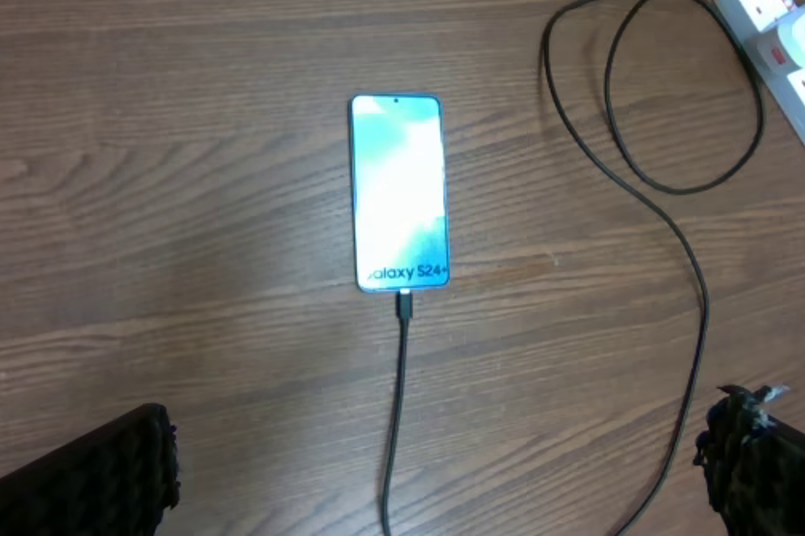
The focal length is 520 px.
### will need to grip the phone, how wide is it
Answer in mm. No need to be exact.
approx. 76 millimetres

### Length of the phone (longest side), in mm? No need to be exact.
approx. 157 millimetres

### Camera-to-phone range, in mm? No need to be exact.
approx. 421 millimetres

